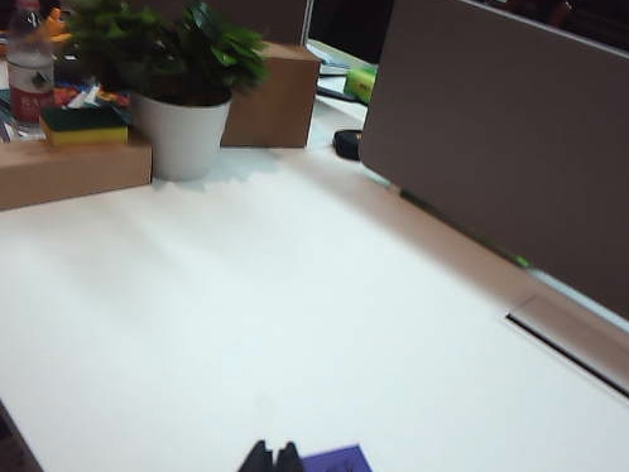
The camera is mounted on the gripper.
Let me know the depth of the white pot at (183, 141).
87.6 cm
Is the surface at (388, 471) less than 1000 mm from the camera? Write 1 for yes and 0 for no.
1
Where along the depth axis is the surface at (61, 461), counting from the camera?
48.2 cm
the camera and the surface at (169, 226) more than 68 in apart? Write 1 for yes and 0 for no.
0
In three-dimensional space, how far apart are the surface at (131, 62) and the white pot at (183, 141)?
13.1 cm
